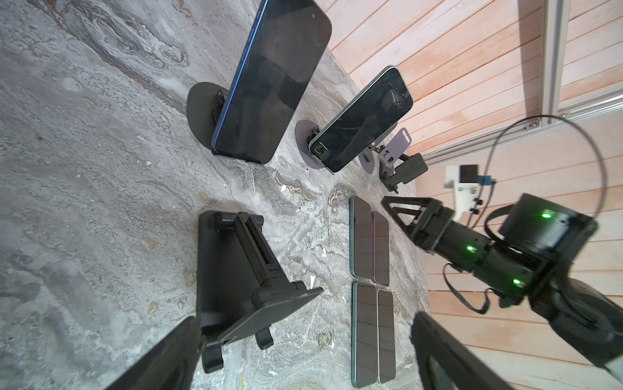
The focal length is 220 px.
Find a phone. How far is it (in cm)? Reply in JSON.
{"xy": [290, 30], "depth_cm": 17.8}
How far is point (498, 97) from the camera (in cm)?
59.2
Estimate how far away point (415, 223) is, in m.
0.338
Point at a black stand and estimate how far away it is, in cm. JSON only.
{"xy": [230, 270], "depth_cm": 21.9}
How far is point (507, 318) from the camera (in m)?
0.573
